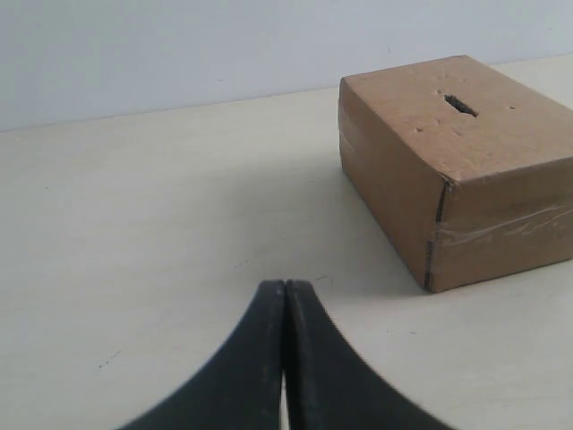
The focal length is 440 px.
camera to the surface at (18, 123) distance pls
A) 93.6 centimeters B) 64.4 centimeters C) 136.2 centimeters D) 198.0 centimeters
B
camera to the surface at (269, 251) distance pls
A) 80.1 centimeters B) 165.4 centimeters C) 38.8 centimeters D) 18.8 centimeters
C
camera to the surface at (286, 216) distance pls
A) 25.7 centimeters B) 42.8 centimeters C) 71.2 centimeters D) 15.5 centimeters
B
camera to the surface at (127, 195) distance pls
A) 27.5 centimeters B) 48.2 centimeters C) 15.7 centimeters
B
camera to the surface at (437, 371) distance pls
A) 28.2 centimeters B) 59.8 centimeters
A
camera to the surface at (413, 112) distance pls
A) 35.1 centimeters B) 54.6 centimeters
A
